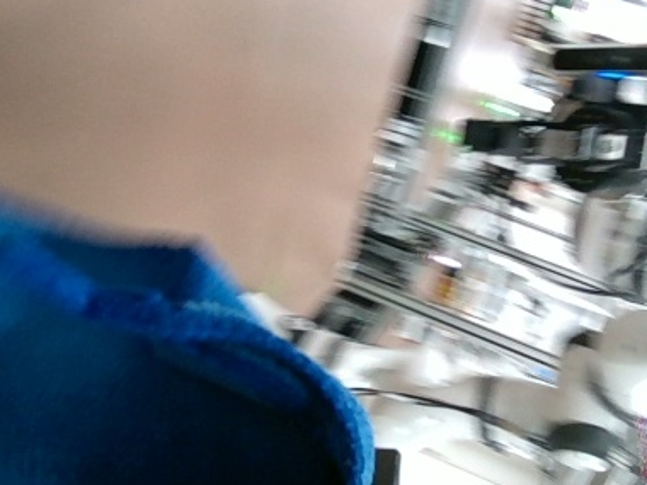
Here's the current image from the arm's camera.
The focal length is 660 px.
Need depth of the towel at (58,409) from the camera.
148 millimeters
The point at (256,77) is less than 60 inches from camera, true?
yep
